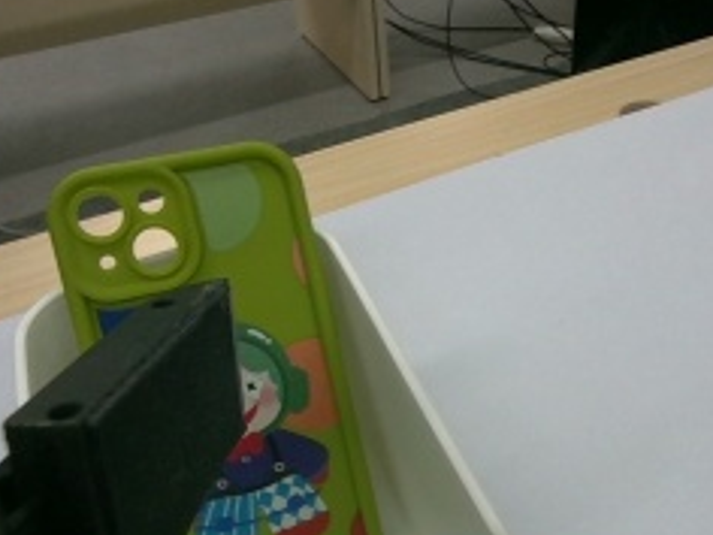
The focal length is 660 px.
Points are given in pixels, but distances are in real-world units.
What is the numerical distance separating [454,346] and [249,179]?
0.484 ft

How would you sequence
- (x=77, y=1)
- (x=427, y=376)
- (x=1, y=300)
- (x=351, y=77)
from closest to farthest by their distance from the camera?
(x=427, y=376) < (x=1, y=300) < (x=77, y=1) < (x=351, y=77)

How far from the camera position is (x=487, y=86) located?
1.864 metres

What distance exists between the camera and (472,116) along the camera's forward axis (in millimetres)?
502

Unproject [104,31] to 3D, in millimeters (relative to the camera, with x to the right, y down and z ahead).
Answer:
(-553, -525, 1547)

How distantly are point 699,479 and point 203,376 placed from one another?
23.8 centimetres

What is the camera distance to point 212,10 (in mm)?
1601

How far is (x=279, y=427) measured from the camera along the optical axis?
216 mm

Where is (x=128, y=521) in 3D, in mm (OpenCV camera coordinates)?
(-23, 26, 71)

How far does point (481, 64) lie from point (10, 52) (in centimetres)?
121.2

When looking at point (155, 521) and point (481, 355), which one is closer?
point (155, 521)

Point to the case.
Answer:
(267, 358)

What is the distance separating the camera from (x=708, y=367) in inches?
11.42

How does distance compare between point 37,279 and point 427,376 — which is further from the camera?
point 37,279

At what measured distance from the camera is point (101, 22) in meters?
1.530

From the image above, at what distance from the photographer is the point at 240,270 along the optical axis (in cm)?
21.4

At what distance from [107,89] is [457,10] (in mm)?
1166

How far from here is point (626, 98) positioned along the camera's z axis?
50.2 cm
